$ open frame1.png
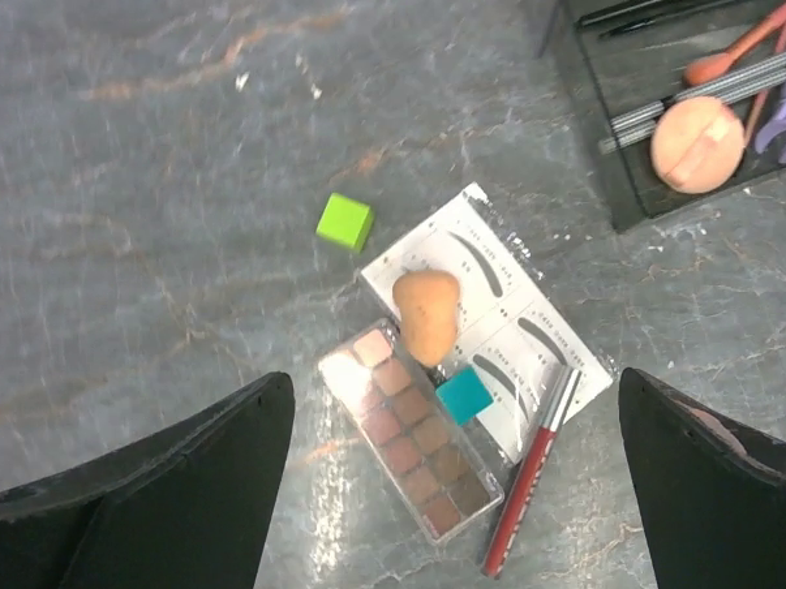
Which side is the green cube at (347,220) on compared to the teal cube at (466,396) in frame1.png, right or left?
Left
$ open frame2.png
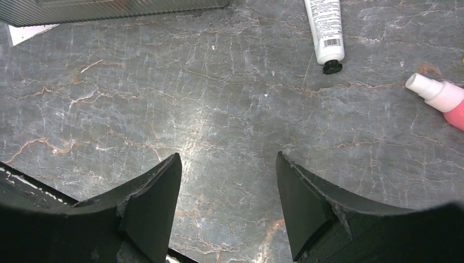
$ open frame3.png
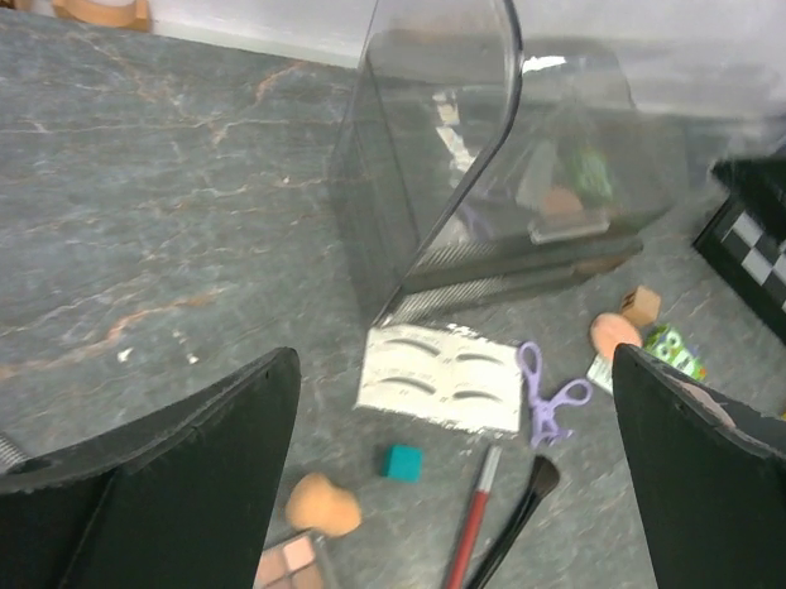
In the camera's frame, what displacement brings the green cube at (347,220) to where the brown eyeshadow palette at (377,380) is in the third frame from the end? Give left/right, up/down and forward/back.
Right by 1.6 centimeters, down by 9.4 centimeters, forward by 1.2 centimeters
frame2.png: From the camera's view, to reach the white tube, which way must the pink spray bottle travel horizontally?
Left
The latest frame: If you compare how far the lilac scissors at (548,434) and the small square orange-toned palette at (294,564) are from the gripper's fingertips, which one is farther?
The lilac scissors
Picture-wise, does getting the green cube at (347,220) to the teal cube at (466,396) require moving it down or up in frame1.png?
Down
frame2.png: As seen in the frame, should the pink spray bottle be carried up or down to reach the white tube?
Up
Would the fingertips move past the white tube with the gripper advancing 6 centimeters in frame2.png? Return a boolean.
False
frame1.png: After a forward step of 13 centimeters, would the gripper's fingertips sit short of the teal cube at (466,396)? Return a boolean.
False
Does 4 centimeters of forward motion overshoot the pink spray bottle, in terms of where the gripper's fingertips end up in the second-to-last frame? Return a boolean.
False
